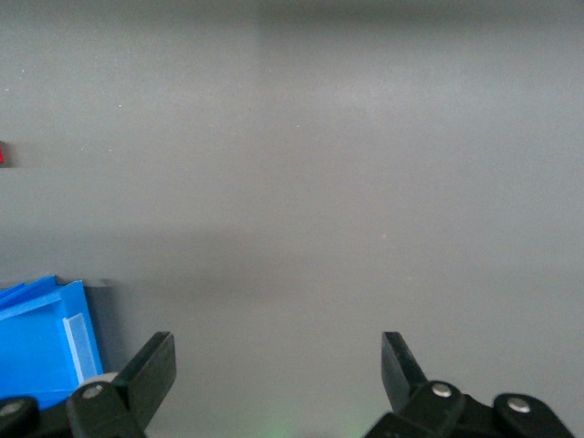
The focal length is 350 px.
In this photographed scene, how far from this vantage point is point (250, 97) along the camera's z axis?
524 millimetres

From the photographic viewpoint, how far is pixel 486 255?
1.882ft

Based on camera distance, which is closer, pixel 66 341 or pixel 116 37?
pixel 116 37

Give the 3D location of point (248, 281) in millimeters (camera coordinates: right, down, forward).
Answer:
(-76, 102, 590)

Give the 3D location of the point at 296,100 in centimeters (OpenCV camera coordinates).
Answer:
(0.3, -17.8, 52.4)

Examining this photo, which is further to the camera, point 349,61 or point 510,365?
point 510,365

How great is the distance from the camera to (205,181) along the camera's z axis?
0.553m

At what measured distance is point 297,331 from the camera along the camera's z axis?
61.0 cm

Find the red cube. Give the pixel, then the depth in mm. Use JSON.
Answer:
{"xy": [2, 154], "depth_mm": 550}

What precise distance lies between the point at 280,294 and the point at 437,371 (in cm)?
31.5

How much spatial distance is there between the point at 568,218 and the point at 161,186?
649 mm

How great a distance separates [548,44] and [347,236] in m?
0.400

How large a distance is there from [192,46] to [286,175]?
0.230 metres

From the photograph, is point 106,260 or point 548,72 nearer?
point 548,72

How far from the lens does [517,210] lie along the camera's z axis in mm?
556

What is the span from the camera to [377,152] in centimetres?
54.0

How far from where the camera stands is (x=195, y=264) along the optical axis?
585mm

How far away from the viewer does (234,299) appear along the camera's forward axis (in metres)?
0.598
